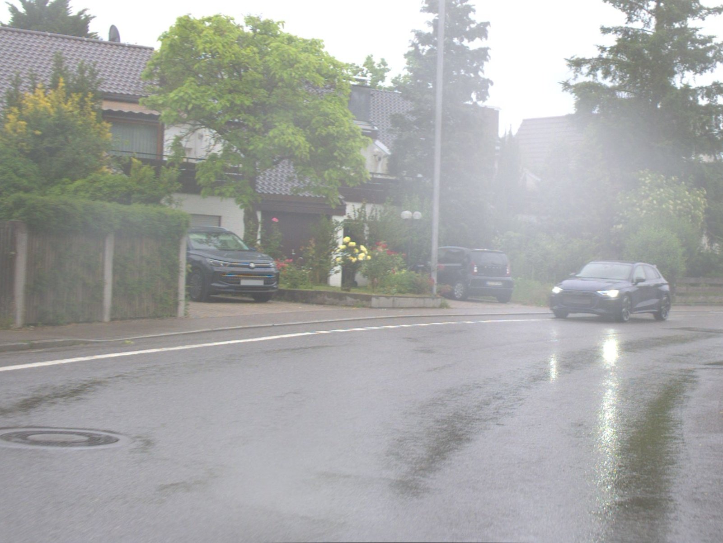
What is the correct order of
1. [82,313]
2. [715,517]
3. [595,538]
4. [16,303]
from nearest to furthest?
[595,538] → [715,517] → [16,303] → [82,313]

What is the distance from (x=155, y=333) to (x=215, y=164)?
18177 millimetres

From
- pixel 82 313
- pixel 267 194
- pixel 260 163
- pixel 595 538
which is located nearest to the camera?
pixel 595 538

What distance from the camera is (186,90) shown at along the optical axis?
38.4 meters

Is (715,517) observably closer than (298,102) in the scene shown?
Yes

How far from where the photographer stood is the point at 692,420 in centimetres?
1444

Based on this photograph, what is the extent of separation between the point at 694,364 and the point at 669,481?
12.0m

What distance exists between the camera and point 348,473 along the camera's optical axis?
33.2 feet

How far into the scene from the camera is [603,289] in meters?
36.3

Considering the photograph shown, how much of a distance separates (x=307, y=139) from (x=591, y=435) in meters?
24.8

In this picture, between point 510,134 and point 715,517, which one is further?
point 510,134

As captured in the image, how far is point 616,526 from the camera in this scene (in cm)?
852

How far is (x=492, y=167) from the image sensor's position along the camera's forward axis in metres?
49.9

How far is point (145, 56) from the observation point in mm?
47771

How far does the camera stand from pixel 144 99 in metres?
44.8

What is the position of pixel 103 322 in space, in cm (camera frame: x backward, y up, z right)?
(-2411, -79, -400)

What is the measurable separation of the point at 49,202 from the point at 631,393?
10263 mm

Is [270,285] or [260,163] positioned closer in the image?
[270,285]

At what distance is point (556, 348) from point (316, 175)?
17212 mm

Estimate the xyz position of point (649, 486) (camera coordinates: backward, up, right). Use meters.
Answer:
(-9.99, -1.38, 1.86)

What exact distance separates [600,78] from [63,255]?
37227mm

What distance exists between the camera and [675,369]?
69.2ft

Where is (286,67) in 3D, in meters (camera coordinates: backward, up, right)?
(-38.09, 4.98, -1.85)
